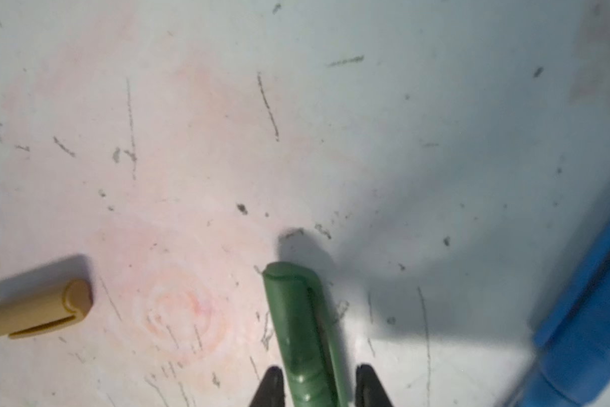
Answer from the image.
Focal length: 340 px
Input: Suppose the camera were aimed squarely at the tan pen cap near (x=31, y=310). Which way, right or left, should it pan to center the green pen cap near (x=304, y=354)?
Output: right
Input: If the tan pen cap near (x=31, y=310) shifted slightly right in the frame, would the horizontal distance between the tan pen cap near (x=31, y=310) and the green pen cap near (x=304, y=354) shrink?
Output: yes
